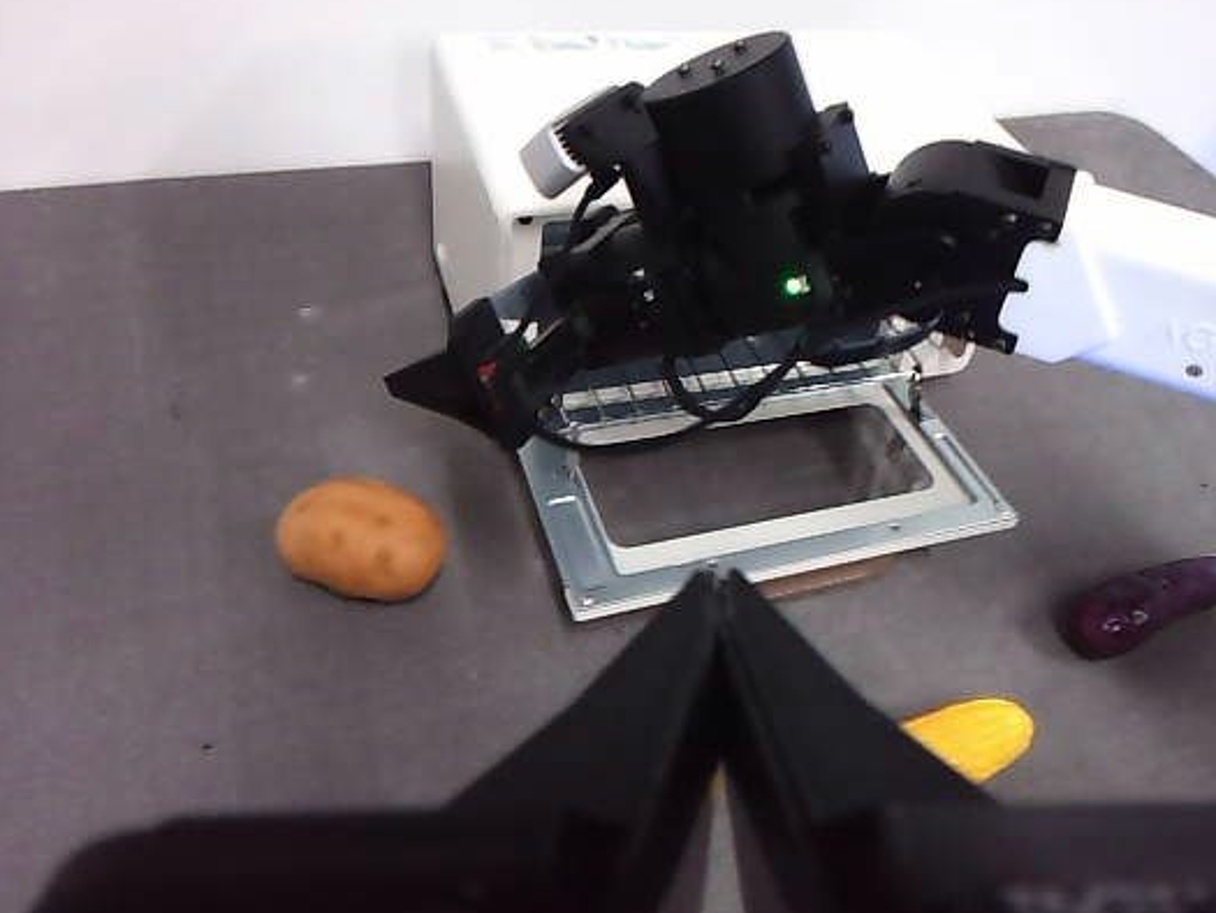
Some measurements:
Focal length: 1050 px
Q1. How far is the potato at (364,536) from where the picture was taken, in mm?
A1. 569 mm.

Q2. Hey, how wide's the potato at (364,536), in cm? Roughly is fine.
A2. 9 cm.

